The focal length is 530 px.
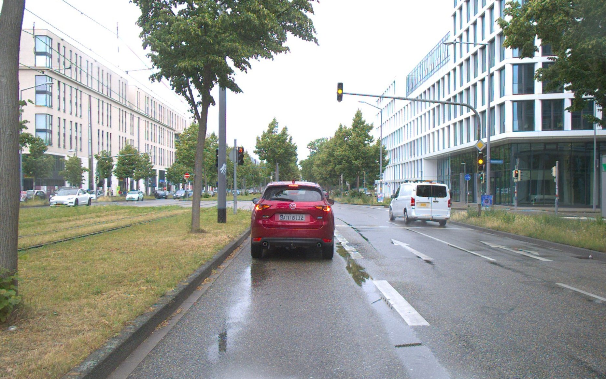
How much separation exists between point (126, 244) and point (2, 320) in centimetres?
821

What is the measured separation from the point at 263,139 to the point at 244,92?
5238cm

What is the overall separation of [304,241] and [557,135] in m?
46.5

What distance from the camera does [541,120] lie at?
167 ft

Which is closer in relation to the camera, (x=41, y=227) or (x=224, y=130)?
(x=41, y=227)

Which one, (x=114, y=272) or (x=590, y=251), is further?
(x=590, y=251)

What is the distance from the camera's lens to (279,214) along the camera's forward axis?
11.0 metres

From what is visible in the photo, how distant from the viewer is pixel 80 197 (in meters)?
41.1

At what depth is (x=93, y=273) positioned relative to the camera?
334 inches

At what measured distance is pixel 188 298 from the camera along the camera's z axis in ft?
23.5

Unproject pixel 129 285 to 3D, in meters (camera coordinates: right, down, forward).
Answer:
(-2.43, 1.29, 7.40)

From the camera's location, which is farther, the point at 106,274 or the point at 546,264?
the point at 546,264

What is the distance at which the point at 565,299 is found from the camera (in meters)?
7.53

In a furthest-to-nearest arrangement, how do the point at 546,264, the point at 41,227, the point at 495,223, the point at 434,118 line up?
the point at 434,118
the point at 495,223
the point at 41,227
the point at 546,264

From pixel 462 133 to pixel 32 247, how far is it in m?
58.3

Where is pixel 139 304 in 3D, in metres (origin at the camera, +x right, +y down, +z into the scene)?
(-1.90, 1.27, 6.12)

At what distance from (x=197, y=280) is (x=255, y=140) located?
211 ft

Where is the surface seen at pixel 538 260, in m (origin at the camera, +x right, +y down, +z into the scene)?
(5.37, 1.54, 11.91)

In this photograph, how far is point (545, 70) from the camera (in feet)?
61.8

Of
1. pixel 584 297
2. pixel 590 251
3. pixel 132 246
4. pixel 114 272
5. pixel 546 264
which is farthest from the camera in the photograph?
pixel 590 251

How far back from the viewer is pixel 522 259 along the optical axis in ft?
39.5

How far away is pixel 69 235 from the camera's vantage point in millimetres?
15181

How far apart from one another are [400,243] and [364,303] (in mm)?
8014
